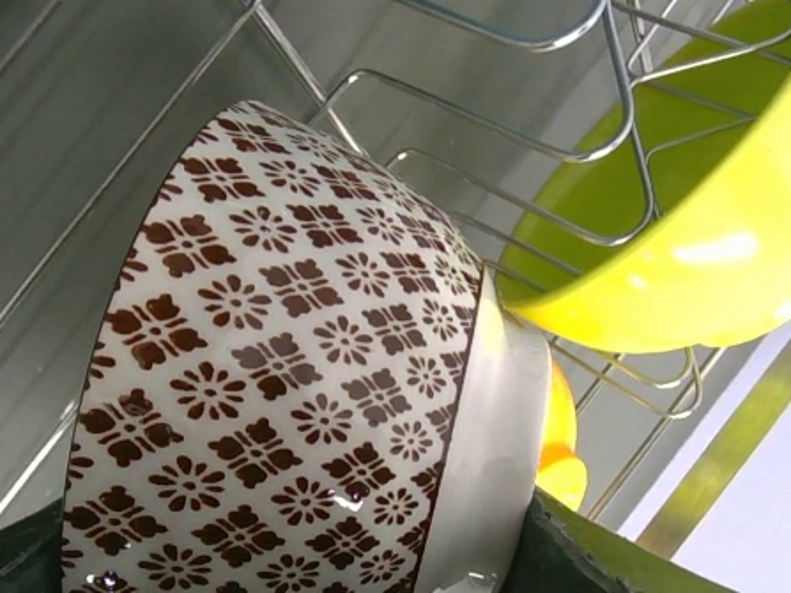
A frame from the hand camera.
**Question:** If I push the yellow-green bowl at x=756, y=197 from its right side, will it move away from the centre or toward the centre of the photo?
**Answer:** toward the centre

**Question:** If the picture stays fixed, which way must the frame move to put the yellow-green bowl at x=756, y=197 in the centre, right or left?
**Answer:** right

